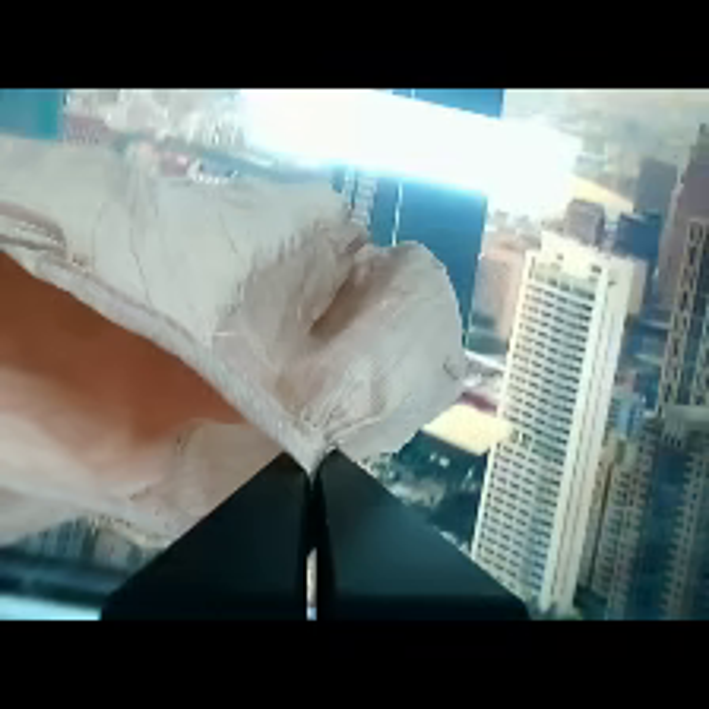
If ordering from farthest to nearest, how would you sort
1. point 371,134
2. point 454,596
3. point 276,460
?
point 371,134, point 276,460, point 454,596

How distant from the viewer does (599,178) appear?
504mm

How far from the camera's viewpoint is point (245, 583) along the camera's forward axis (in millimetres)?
101

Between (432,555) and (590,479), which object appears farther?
(590,479)

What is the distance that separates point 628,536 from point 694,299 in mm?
172

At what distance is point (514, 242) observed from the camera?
50.0 centimetres

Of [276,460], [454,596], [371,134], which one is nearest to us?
[454,596]

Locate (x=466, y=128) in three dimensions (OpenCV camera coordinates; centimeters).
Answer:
(10.9, -18.1, 49.6)

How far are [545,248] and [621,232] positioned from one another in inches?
2.16

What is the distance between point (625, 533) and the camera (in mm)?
507

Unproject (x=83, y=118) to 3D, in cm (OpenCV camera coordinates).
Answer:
(-14.7, -18.0, 47.8)

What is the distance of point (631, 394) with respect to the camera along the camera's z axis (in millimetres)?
506

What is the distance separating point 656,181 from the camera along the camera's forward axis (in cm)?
50.7

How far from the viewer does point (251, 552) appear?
0.359 feet

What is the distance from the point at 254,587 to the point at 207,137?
0.434 meters

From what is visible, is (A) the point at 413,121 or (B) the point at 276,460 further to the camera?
(A) the point at 413,121

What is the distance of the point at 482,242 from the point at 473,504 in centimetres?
18.1

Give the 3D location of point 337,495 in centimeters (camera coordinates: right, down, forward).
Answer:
(0.6, 1.9, 13.5)

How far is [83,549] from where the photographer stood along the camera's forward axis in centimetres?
49.2

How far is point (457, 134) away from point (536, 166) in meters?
0.059

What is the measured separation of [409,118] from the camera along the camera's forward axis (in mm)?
492

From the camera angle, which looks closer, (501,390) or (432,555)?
(432,555)

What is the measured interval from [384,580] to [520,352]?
0.423 metres
